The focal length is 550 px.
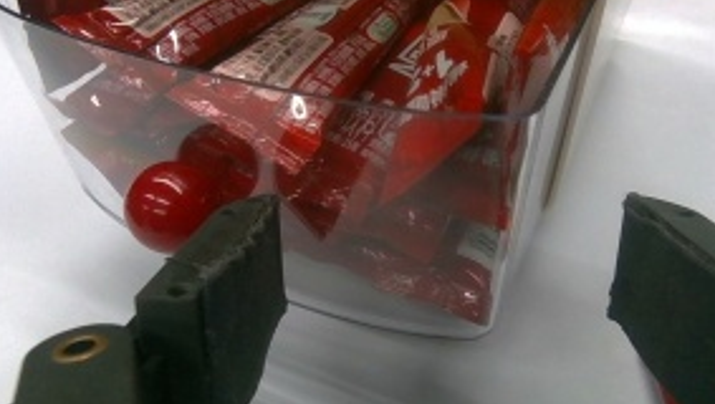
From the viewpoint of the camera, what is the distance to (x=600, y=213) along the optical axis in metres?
0.17

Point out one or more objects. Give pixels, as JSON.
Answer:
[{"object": "red ball handle", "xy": [168, 203]}]

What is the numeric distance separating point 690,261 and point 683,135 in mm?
153

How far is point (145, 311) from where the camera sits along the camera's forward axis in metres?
0.07

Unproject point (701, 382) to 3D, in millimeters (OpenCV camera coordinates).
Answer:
(47, 25, 72)

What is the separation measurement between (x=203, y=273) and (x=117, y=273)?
0.11 m

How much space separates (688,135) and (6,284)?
23.8 cm

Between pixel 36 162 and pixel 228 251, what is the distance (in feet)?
0.56

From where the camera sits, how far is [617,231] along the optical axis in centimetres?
16.9

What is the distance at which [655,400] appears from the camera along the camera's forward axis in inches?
5.10

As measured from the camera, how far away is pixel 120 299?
16.3cm

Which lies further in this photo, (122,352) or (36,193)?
(36,193)

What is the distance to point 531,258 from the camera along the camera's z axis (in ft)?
0.54

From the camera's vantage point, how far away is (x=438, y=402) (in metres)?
0.13

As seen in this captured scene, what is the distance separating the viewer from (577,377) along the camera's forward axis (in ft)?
0.44

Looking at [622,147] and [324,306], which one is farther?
[622,147]

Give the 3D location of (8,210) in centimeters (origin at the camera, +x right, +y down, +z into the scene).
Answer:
(-11.7, 0.3, 19.3)

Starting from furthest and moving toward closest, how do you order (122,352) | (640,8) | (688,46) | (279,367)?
(640,8), (688,46), (279,367), (122,352)
